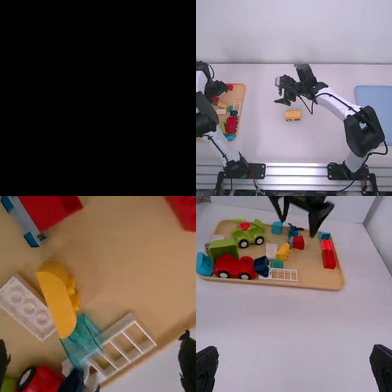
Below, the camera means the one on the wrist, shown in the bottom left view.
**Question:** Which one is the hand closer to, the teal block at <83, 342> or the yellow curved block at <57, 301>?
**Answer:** That's the yellow curved block.

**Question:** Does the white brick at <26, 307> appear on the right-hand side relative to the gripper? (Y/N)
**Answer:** N

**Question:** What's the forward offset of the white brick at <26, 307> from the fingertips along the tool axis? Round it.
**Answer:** Close to 0.08 m.

